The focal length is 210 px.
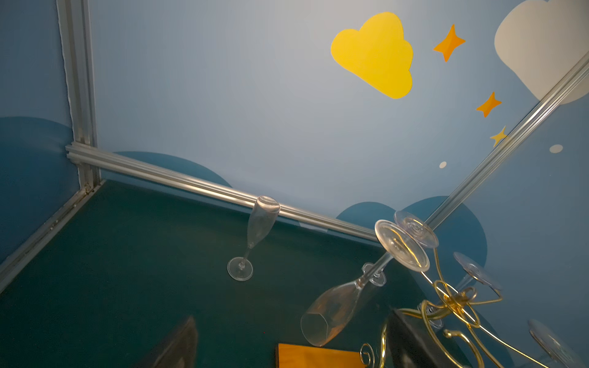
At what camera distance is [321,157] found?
25.18 inches

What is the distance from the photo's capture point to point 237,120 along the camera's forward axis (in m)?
0.537

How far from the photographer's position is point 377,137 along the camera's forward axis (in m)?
0.631

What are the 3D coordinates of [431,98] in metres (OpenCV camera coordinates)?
(0.400, -0.279, 0.584)

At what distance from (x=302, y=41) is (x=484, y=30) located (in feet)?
1.489

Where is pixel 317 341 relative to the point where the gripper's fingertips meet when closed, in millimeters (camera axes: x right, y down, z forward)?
(44, 149, 229)

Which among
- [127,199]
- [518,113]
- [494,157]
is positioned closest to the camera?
[127,199]

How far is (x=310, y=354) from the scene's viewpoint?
17.09 inches

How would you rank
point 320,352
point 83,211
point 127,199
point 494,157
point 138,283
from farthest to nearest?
1. point 494,157
2. point 127,199
3. point 83,211
4. point 320,352
5. point 138,283

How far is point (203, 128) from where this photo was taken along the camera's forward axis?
53.6 centimetres

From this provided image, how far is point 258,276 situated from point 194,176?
327mm

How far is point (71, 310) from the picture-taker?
0.342 m

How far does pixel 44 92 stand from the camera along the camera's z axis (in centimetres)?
40.8

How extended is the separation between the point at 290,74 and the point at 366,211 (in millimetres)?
541

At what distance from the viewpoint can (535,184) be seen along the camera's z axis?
0.640 meters

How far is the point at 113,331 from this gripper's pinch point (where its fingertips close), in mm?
416

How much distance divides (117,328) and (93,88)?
46.7 cm

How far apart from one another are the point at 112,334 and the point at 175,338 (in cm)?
39.8

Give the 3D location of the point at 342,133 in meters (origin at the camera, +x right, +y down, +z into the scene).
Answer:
(0.154, -0.192, 0.605)

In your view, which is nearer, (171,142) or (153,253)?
(153,253)

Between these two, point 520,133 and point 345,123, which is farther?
point 520,133

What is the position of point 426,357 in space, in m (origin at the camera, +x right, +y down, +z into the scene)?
(0.044, 0.046, 0.067)

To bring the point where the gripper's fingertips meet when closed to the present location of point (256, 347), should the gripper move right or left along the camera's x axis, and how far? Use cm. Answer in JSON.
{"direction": "left", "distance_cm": 6.7}

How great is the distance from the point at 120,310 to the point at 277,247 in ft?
1.270

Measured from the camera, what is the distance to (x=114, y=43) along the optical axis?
41.7 cm

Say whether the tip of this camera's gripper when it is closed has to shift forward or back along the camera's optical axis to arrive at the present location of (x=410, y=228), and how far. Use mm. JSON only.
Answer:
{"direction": "forward", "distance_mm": 209}

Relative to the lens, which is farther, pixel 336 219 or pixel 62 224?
pixel 336 219
